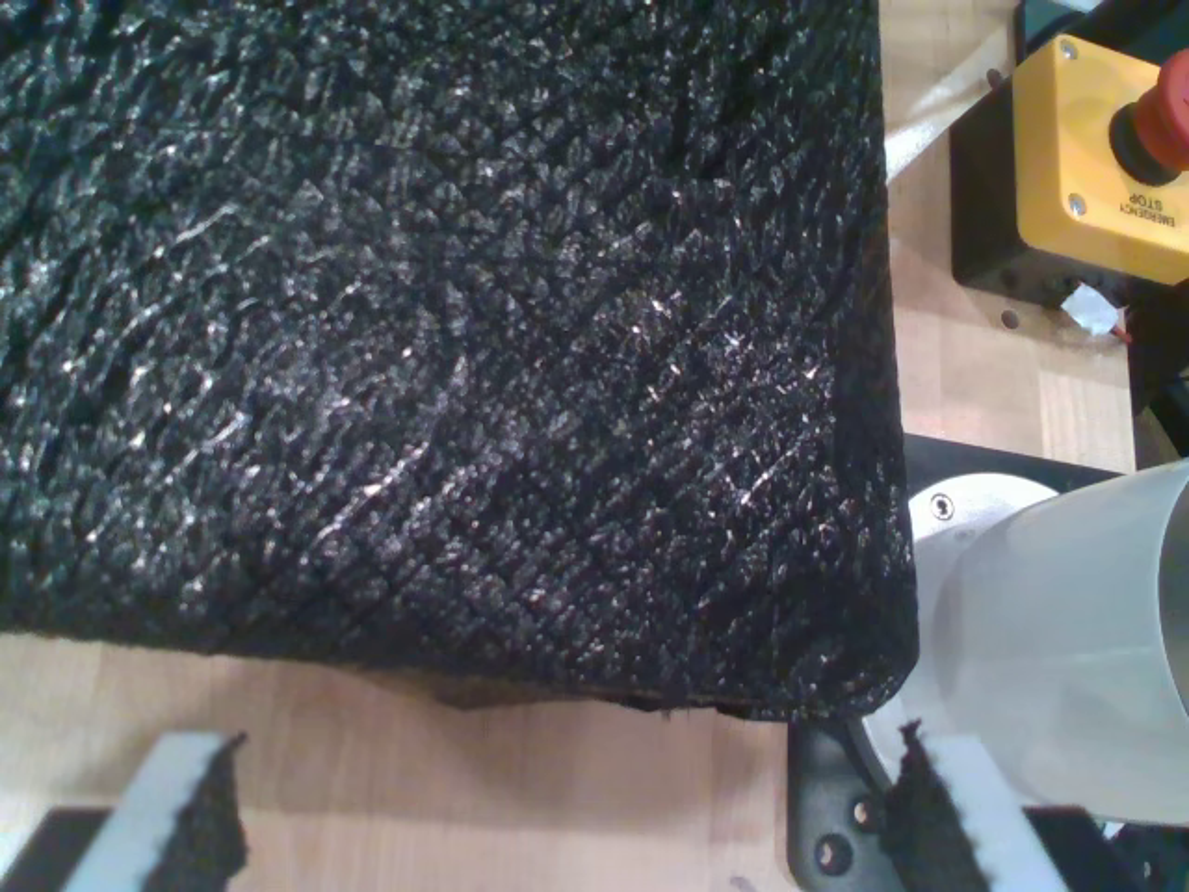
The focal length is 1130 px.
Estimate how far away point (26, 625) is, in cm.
19.9
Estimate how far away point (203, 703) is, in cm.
28.9
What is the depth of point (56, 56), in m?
0.223
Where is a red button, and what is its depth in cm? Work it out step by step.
Position in the image: (1162, 112)
Edge pixels: (1162, 67), (1162, 164)
Span in pixels = 164 - 67 = 97 px
Real span ~ 2.9 cm
Depth = focal length * real span / span in pixels = 1130 * 2.9 / 97 = 33.8 cm
